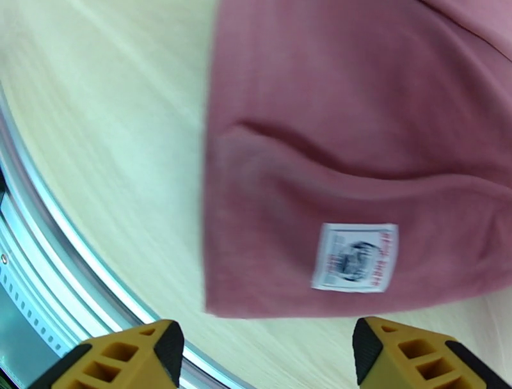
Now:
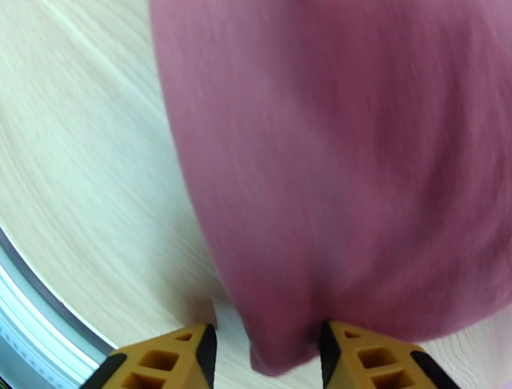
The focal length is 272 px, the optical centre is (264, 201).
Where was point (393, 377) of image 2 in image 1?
on the gripper
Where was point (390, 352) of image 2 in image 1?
on the gripper
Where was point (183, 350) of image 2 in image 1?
on the gripper
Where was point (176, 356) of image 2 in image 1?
on the gripper
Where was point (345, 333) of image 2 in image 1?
on the gripper
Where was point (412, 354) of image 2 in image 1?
on the gripper
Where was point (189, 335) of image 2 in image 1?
on the gripper
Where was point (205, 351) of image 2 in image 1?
on the gripper
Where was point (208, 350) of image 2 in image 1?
on the gripper
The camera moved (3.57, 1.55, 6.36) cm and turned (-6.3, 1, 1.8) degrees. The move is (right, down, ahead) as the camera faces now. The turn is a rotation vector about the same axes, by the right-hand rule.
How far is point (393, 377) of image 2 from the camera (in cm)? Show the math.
In image 1: it moves with the camera, so can't triangulate
Estimated depth ≈ 5.5 cm
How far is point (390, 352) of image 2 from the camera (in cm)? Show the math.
In image 1: it moves with the camera, so can't triangulate
Estimated depth ≈ 6.3 cm
